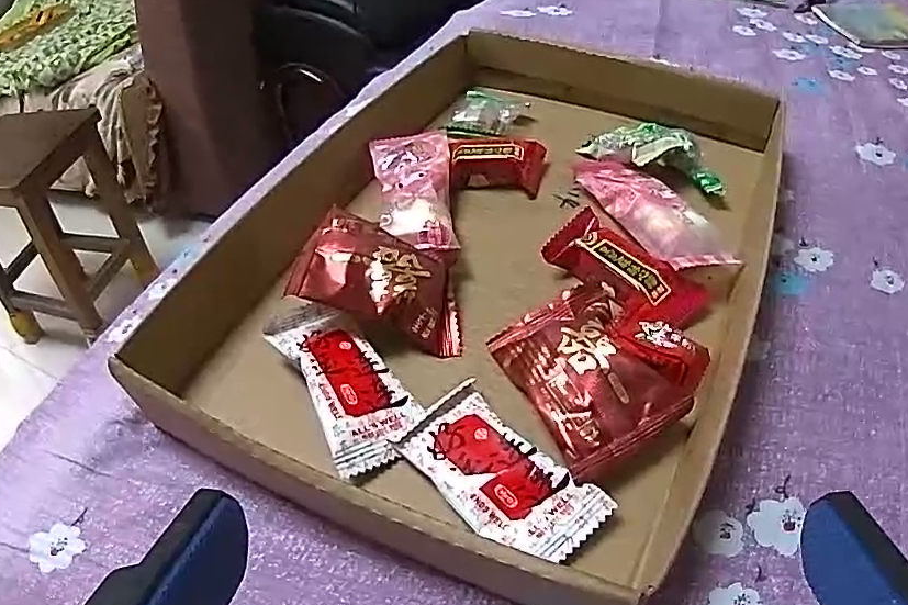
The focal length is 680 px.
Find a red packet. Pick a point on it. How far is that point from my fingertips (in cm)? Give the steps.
Where the fingertips would meet: pixel (523, 473), depth: about 13.1 cm
Red packet: pixel (592, 251), depth: about 27.8 cm
Ahead = object depth - fingertip depth = 27.8 - 13.1 = 14.7 cm
Right of the fingertips: about 2.8 cm
Down from the fingertips: about -5.4 cm
Distance = sqrt(ahead^2 + right^2 + down^2) = sqrt(14.7^2 + 2.8^2 + (-5.4)^2) = 15.9 cm
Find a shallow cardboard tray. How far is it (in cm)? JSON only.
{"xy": [202, 371], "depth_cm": 25.4}
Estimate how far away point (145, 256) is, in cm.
129.8
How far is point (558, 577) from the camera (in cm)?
16.3
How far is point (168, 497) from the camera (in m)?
0.208
